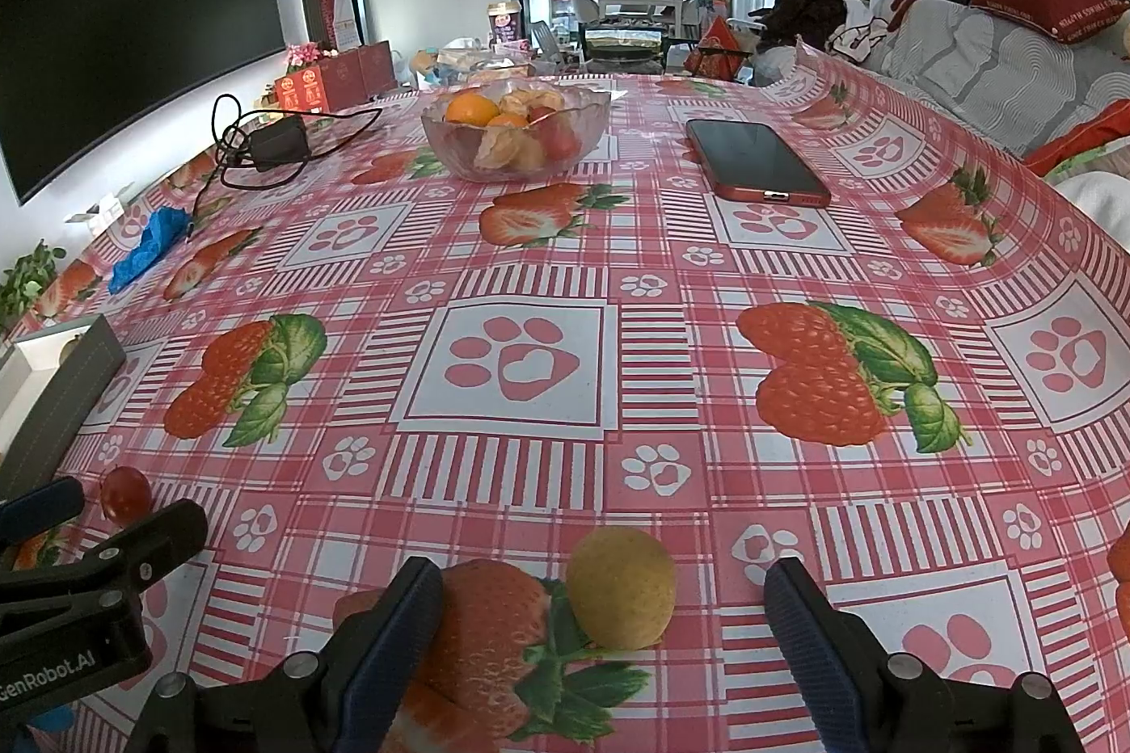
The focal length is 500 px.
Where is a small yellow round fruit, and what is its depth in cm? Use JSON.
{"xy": [621, 588], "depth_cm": 10.1}
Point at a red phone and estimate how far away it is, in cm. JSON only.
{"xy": [748, 161], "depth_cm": 28.8}
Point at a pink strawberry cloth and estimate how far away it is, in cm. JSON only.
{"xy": [491, 402], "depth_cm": 16.1}
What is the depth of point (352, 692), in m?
0.06
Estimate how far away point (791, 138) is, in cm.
36.1
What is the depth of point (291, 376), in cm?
17.4
